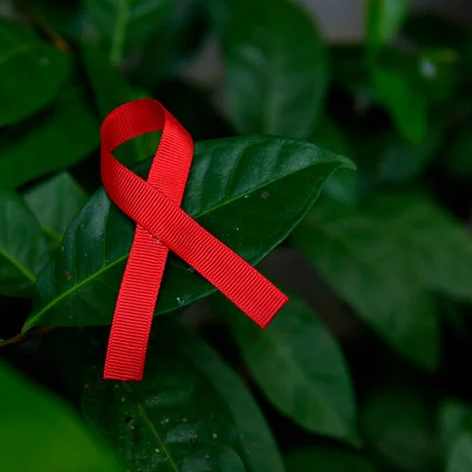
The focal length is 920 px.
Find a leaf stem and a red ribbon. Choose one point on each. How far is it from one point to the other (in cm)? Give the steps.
Leaf stem: at (17, 339), depth ≈ 24.5 cm
Red ribbon: at (165, 236), depth ≈ 23.3 cm
Offset in the image plane ≈ 4.8 cm
Depth offset = 24.5 - 23.3 = 1.2 cm
Straight-line distance = sqrt(offset in the image plane^2 + depth offset^2) = sqrt(4.8^2 + 1.2^2) = 4.9 cm
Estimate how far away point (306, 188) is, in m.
0.23
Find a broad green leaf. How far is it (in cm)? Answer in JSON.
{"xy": [215, 198], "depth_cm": 23.7}
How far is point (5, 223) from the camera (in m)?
0.27
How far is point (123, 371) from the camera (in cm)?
23.8
